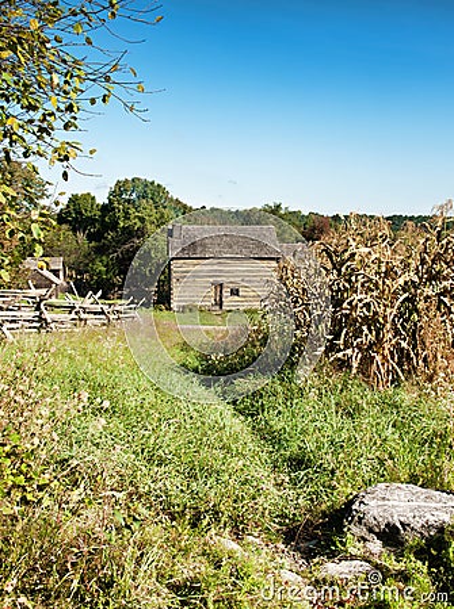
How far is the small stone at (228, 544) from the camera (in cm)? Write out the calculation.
Opposite edges: (215, 536), (242, 553)
Real span ≈ 22.6 cm
Apparent span = √((242 − 215)² + (553 − 536)²) = 32 px
Focal length ≈ 580 px
Distance from the camera = focal length × real span ÷ apparent span = 580 × 22.6 ÷ 32 = 409.6 cm
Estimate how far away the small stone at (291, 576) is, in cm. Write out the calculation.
Opposite edges: (279, 574), (303, 582)
Real span ≈ 18.6 cm
Apparent span = √((303 − 279)² + (582 − 574)²) = 25 px
Distance from the camera = focal length × real span ÷ apparent span = 580 × 18.6 ÷ 25 = 431.5 cm
